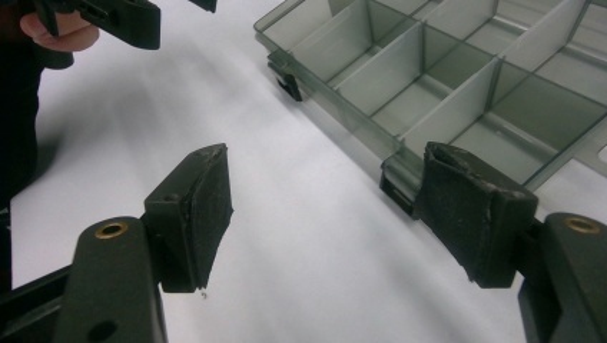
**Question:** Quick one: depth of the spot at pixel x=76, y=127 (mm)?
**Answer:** 320 millimetres

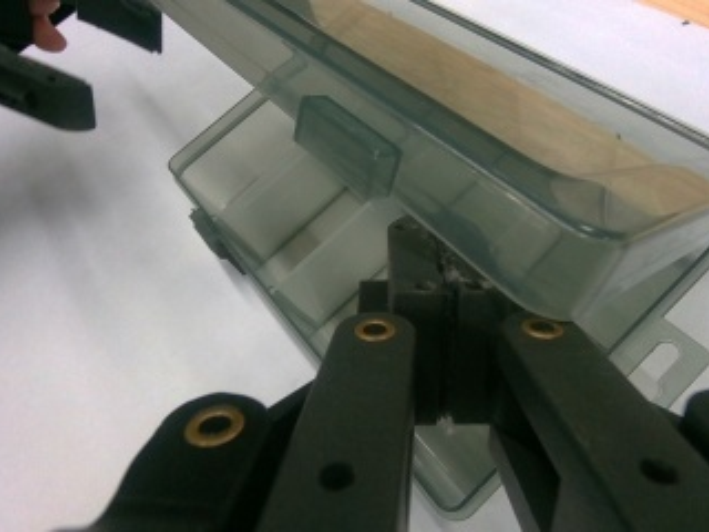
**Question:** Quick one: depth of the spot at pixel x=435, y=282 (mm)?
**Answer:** 84 millimetres

